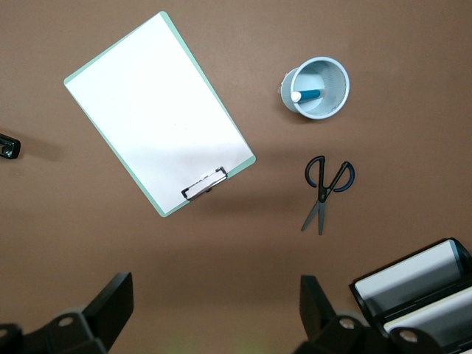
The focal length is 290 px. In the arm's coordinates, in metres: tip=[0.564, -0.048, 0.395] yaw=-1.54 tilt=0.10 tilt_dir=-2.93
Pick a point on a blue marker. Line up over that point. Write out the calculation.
Blue marker: pixel (299, 96)
Spot straight below the gripper: (226, 166)
Gap right in the picture ≈ 0.108 m
Gap up in the picture ≈ 0.121 m
Picture right, in the arm's axes = (cos(yaw), sin(yaw)) = (cos(-1.54), sin(-1.54)) = (0.031, -1.000)
Picture up, in the arm's axes = (-sin(yaw), cos(yaw)) = (1.000, 0.031)
Move = gap right × picture right + gap up × picture up = 0.108 × (0.031, -1.000) + 0.121 × (1.000, 0.031) = (0.124, -0.104) m
Target = tip + move = (0.564, -0.048) + (0.124, -0.104) = (0.688, -0.152) m
Distance to move = √(0.124² + (-0.104)²) = 0.162 m
Lined up before the move (within 0.02 m)? 0.162 ≥ 0.02, so no
